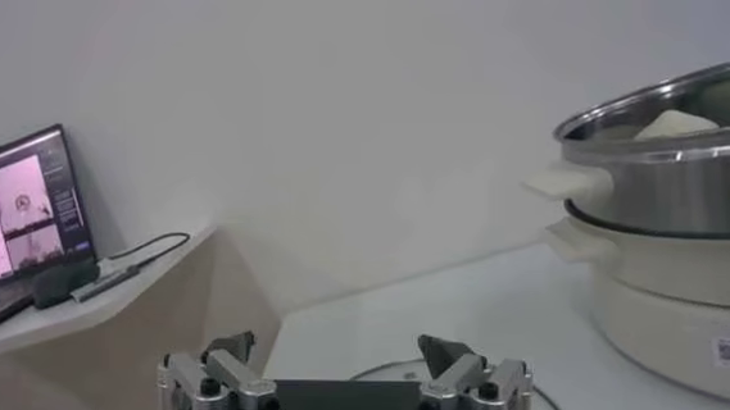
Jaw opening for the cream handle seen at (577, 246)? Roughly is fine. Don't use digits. three centimetres
